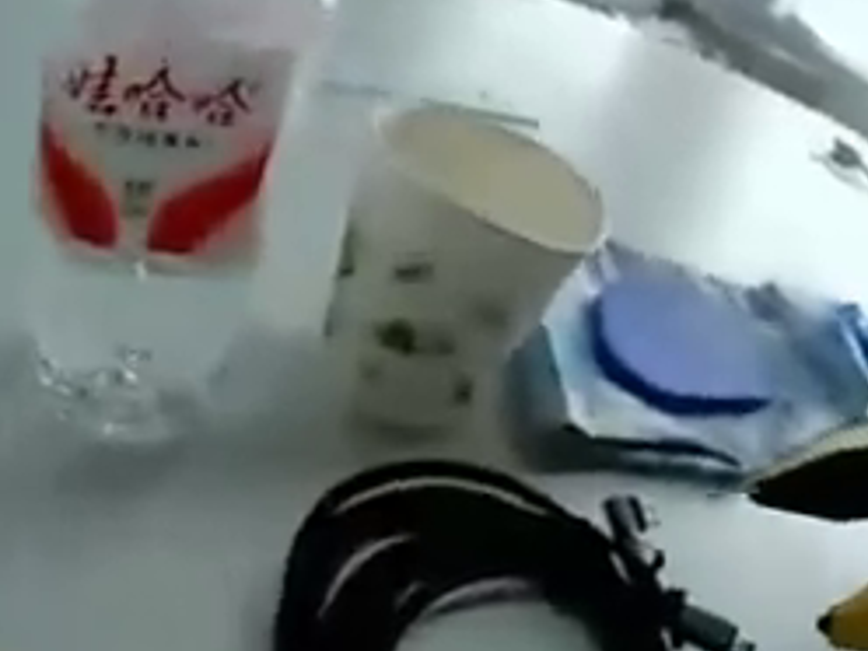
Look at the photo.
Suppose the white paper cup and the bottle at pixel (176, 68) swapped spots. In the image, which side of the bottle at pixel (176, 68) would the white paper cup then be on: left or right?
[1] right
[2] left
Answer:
[2] left
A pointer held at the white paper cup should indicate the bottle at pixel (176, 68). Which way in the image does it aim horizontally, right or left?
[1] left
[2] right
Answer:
[1] left
